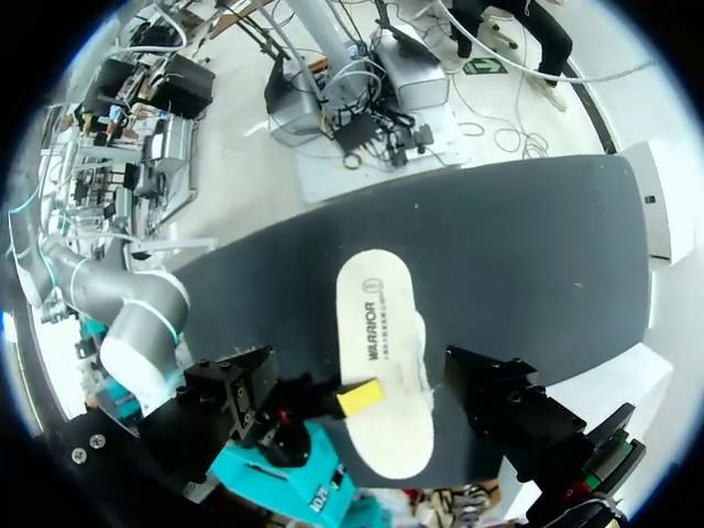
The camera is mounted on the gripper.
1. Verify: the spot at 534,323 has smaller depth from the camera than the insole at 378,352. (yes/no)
no
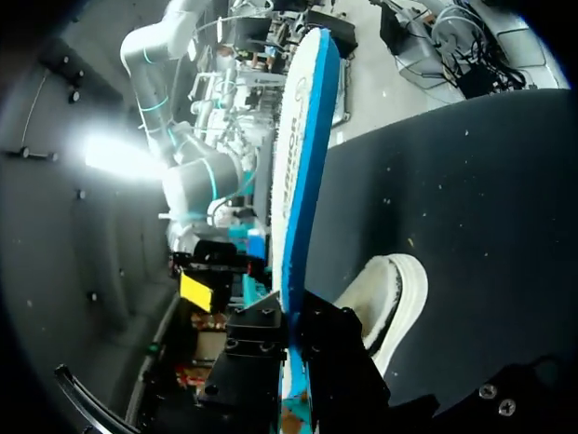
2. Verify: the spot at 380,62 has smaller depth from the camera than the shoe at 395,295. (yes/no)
no
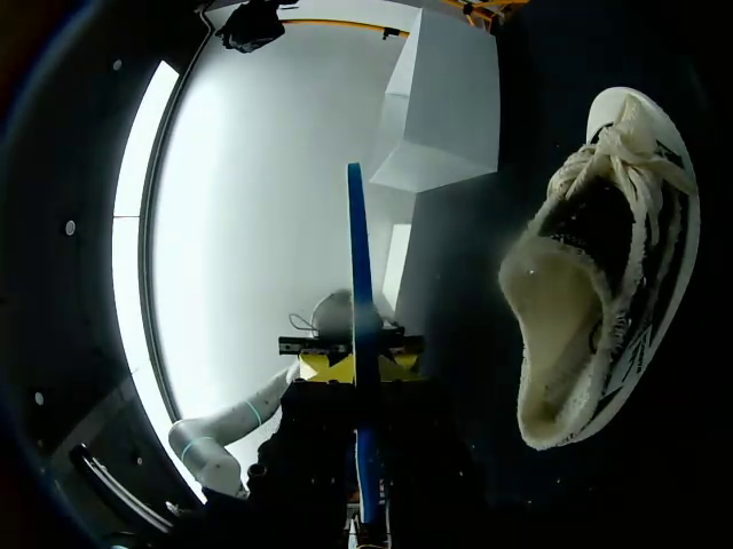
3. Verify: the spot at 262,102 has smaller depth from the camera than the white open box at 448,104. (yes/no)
no
